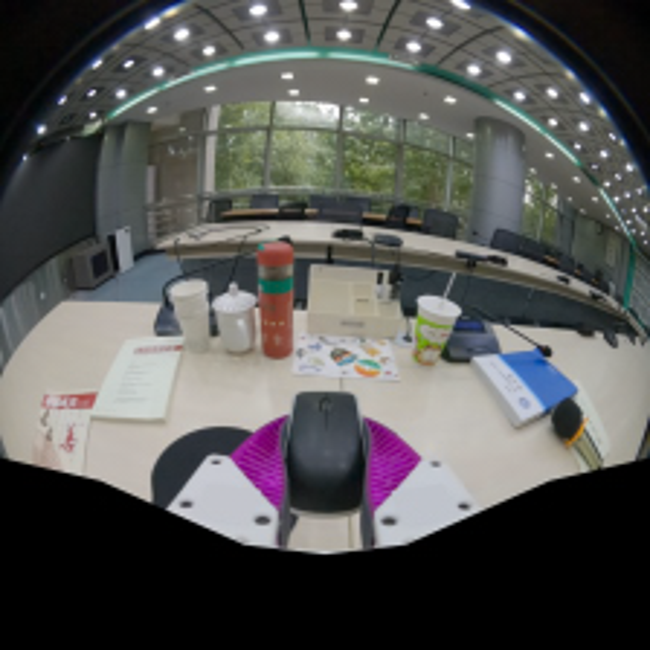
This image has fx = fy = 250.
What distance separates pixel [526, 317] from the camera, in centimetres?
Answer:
approximately 241.8 centimetres
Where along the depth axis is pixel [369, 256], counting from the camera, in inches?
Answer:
approximately 61.8 inches
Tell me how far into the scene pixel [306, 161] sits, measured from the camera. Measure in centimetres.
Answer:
approximately 428.4 centimetres
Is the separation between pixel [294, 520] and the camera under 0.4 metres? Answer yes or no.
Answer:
yes
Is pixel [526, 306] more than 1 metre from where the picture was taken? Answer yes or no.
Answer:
yes
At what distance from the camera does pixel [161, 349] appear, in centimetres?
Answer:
approximately 48.2 centimetres
